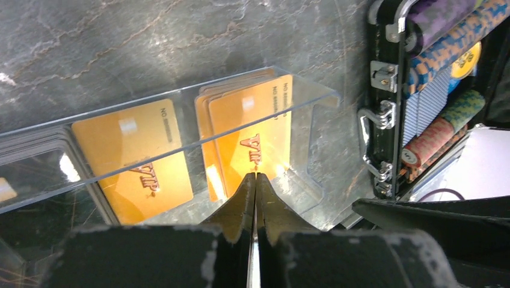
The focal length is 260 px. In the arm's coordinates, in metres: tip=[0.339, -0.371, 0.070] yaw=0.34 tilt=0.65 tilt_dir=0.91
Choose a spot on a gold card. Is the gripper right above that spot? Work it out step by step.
Gold card: pixel (254, 148)
Spot straight below the gripper: (226, 148)
Offset right in the picture ≈ 0.023 m
Offset up in the picture ≈ -0.009 m
Picture right, in the arm's axes = (cos(yaw), sin(yaw)) = (cos(0.34), sin(0.34)) = (0.943, 0.333)
Picture up, in the arm's axes = (-sin(yaw), cos(yaw)) = (-0.333, 0.943)
Move = offset right × picture right + offset up × picture up = 0.023 × (0.943, 0.333) + (-0.009) × (-0.333, 0.943) = (0.025, -0.001) m
Goal = tip + move = (0.339, -0.371) + (0.025, -0.001) = (0.364, -0.372) m
Length of the move = √(0.025² + (-0.001)²) = 0.025 m
Lined up (within 0.02 m)? 0.025 ≥ 0.02, so no
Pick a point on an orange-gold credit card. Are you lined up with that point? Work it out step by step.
Orange-gold credit card: pixel (130, 135)
Spot straight below the gripper: (226, 148)
Offset right in the picture ≈ -0.054 m
Offset up in the picture ≈ 0.018 m
Picture right, in the arm's axes = (cos(yaw), sin(yaw)) = (cos(0.34), sin(0.34)) = (0.943, 0.333)
Picture up, in the arm's axes = (-sin(yaw), cos(yaw)) = (-0.333, 0.943)
Move = offset right × picture right + offset up × picture up = -0.054 × (0.943, 0.333) + 0.018 × (-0.333, 0.943) = (-0.057, -0.001) m
Goal = tip + move = (0.339, -0.371) + (-0.057, -0.001) = (0.282, -0.372) m
Length of the move = √((-0.057)² + (-0.001)²) = 0.057 m
Lined up (within 0.02 m)? 0.057 ≥ 0.02, so no
